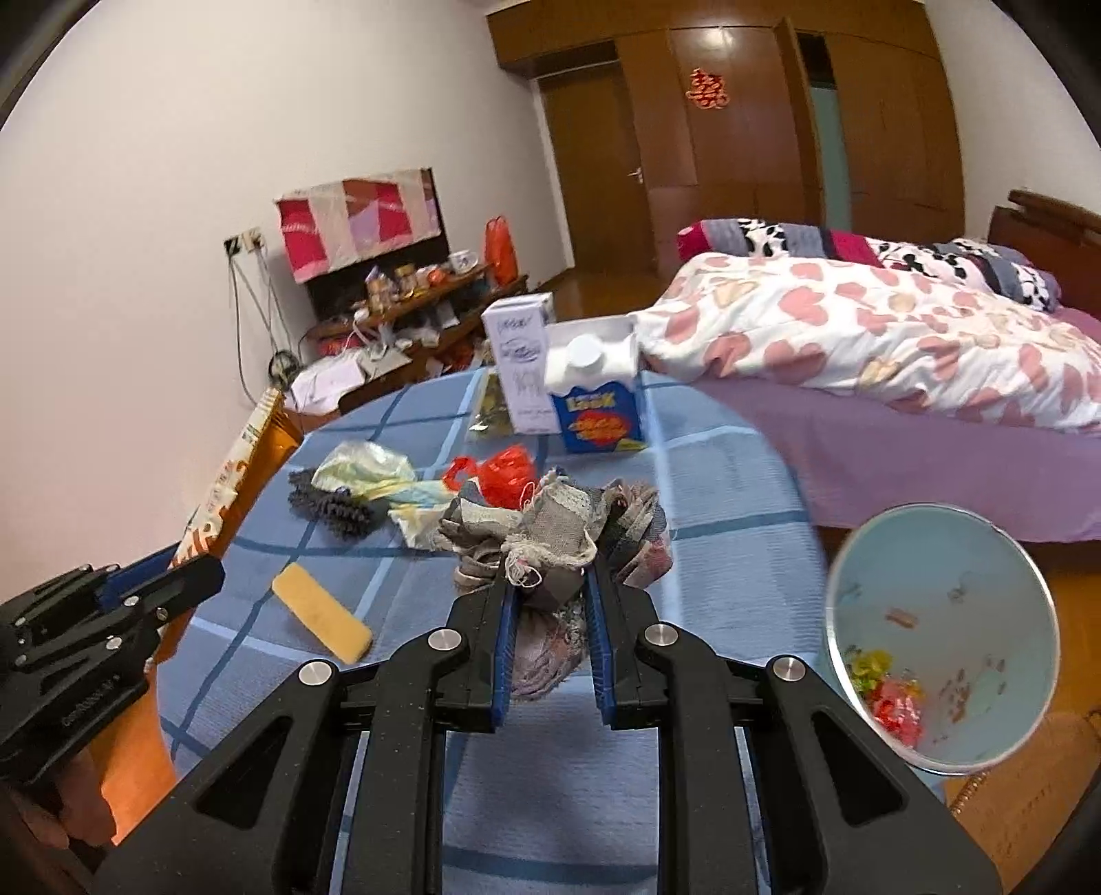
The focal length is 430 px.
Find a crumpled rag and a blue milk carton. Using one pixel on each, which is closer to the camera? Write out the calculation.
Crumpled rag: pixel (551, 538), depth ≈ 10.9 cm
Blue milk carton: pixel (597, 407), depth ≈ 34.4 cm
Compare the depths: 10.9 < 34.4
Closer to the camera: crumpled rag
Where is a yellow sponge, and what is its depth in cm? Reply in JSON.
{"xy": [322, 613], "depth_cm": 23.8}
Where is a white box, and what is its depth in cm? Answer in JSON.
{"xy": [524, 372], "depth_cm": 38.1}
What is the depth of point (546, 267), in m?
3.555
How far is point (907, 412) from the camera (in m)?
0.556
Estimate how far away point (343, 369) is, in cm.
118.6
